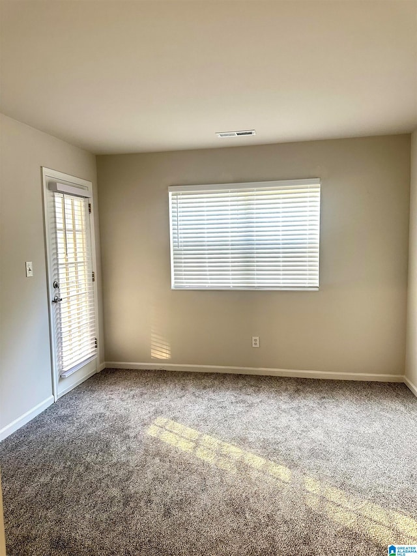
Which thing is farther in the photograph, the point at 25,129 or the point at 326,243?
the point at 326,243

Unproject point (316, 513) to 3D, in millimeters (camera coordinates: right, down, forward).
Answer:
(595, 1290, 1909)

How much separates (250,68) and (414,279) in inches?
100

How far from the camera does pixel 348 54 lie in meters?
1.94

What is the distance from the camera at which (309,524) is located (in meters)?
1.84

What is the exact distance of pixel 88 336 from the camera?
3934 mm

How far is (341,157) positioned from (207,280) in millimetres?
1940

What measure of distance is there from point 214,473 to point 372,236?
8.97 feet

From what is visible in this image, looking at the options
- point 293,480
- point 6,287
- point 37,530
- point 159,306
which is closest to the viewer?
point 37,530

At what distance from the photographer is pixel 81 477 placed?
88.7 inches

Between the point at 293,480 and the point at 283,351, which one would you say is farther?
the point at 283,351

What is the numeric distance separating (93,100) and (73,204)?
4.58 feet

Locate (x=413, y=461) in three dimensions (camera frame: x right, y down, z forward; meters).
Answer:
(1.39, 1.24, 2.36)

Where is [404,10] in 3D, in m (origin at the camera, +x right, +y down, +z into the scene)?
(0.89, -1.22, 1.59)

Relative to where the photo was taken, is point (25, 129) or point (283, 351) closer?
point (25, 129)

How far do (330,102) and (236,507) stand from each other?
2784mm

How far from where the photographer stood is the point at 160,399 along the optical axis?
337 centimetres

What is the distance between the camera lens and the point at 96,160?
411 cm

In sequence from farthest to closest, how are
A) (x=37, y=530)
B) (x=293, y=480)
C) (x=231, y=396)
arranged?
(x=231, y=396)
(x=293, y=480)
(x=37, y=530)

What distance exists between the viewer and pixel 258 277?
391cm

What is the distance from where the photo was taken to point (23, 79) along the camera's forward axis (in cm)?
217

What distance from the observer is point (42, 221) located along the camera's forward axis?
317cm

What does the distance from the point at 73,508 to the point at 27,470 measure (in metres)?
0.56
